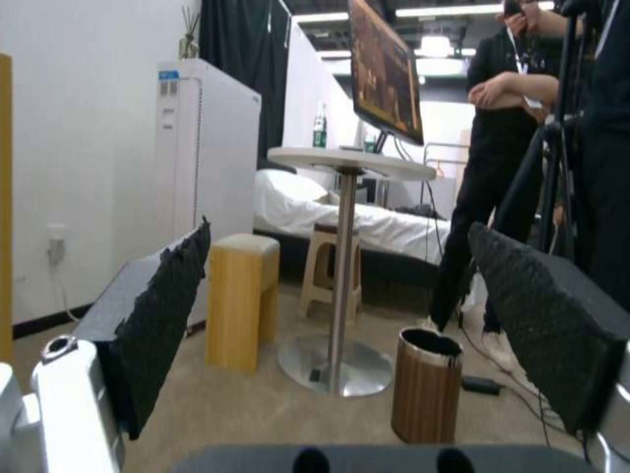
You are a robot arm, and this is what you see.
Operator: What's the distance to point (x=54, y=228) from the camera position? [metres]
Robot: 1.537 metres.
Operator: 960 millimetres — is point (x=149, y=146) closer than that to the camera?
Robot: No.
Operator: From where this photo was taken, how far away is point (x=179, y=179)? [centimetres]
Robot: Estimated at 157.9 centimetres.
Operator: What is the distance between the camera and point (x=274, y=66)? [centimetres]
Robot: Depth: 350.6 centimetres.
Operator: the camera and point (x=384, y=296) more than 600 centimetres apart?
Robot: No.
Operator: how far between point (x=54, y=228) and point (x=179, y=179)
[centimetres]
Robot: That's roughly 62.0 centimetres.
